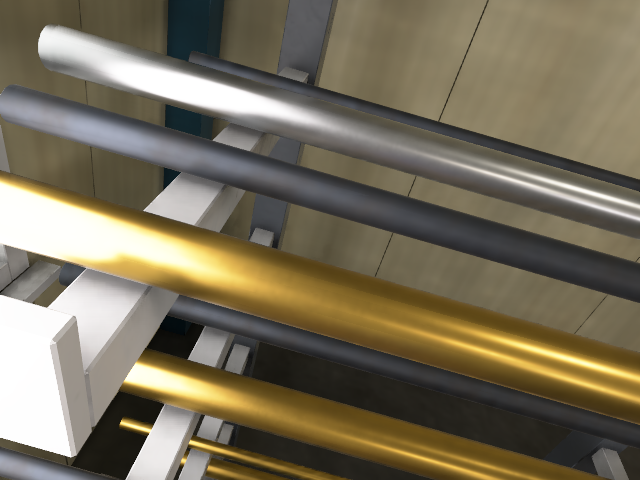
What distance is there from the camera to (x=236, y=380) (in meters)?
0.648

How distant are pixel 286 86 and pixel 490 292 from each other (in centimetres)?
164.8

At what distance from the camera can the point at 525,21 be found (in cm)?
140.0

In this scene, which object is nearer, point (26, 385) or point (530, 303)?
point (26, 385)

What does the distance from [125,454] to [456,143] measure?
1853mm

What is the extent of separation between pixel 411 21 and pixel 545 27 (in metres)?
0.430

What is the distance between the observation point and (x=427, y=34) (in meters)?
1.463

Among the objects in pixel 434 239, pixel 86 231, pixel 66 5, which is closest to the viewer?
pixel 86 231

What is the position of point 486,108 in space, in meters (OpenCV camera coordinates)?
(0.605, -0.478, 1.567)

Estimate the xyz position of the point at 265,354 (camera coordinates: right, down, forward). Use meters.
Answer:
(-0.295, 0.619, 2.330)

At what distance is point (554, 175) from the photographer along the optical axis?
0.544 m

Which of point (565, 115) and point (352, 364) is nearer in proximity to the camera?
point (352, 364)

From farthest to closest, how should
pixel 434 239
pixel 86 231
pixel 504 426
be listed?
1. pixel 504 426
2. pixel 434 239
3. pixel 86 231

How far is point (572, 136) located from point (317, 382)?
1.619 meters

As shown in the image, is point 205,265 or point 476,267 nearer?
point 205,265

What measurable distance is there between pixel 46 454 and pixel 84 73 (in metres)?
1.453

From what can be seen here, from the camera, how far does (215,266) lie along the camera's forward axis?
28.3cm

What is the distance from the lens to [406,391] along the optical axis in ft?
7.715

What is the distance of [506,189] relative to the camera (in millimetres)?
549

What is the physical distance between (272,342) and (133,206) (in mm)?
1050

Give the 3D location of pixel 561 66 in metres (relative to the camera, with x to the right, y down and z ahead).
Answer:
(0.816, -0.586, 1.456)

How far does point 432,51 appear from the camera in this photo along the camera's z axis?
1.490 metres

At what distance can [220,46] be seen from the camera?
1.587 m
